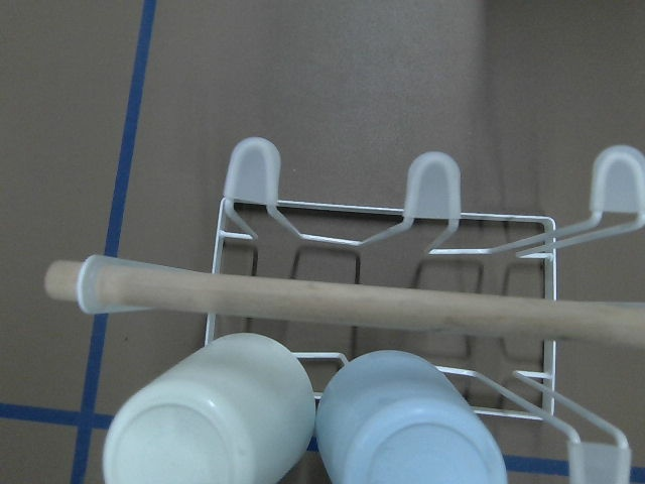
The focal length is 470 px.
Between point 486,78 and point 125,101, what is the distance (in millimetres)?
268

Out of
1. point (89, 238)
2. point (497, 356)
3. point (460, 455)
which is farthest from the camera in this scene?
point (89, 238)

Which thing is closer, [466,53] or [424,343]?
[424,343]

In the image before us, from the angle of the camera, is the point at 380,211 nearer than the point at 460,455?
No

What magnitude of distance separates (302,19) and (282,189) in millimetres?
132

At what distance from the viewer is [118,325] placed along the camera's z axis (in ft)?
1.077

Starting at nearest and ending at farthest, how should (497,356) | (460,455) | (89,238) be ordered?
(460,455) → (497,356) → (89,238)

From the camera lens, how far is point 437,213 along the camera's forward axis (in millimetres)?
172

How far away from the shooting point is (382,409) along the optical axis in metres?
0.167

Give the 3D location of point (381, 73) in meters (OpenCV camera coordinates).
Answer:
(0.043, -0.124, 0.344)

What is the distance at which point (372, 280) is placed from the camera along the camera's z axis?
12.79 inches

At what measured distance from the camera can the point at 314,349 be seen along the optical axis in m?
0.320

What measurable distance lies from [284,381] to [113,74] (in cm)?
27.7

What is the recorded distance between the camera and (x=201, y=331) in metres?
0.325

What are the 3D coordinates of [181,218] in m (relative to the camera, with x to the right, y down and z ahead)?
(-0.102, -0.016, 0.336)

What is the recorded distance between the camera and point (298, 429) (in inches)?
8.05

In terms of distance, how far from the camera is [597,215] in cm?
16.9

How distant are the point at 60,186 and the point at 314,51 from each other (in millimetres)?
213

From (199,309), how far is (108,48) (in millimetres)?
290

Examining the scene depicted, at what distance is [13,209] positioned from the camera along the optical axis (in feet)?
1.124

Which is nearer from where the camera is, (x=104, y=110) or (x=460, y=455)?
(x=460, y=455)

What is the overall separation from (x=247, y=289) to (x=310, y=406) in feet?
0.328

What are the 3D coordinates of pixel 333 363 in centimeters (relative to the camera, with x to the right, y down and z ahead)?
(0.6, 8.4, 31.8)
